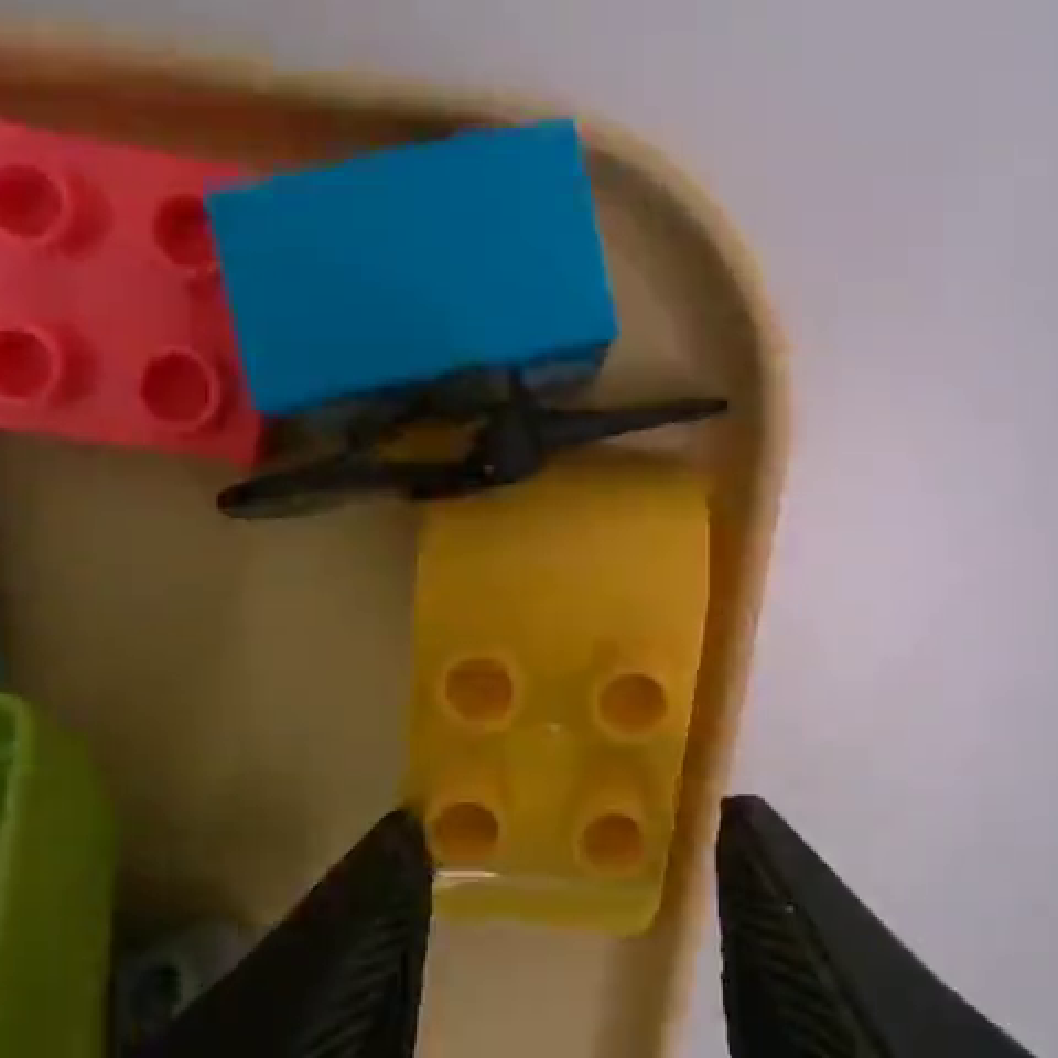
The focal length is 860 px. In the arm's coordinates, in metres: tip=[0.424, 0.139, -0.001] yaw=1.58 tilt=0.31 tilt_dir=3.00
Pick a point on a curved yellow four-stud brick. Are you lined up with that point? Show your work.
Curved yellow four-stud brick: at (560, 664)
Where the gripper would land: (578, 848)
Error right in the image ≈ -0.002 m
Error up in the image ≈ 0.021 m
Image right, in the arm's axes = (cos(yaw), sin(yaw)) = (cos(1.58), sin(1.58)) = (-0.009, 1.000)
Image up, in the arm's axes = (-sin(yaw), cos(yaw)) = (-1.000, -0.009)
Move = error right · image right + error up · image up = -0.002 · (-0.009, 1.000) + 0.021 · (-1.000, -0.009) = (-0.021, -0.002) m
Target = tip + move = (0.424, 0.139) + (-0.021, -0.002) = (0.403, 0.137) m
Length of the move = √((-0.021)² + (-0.002)²) = 0.021 m
Lined up (within 0.02 m)? 0.021 ≥ 0.02, so no
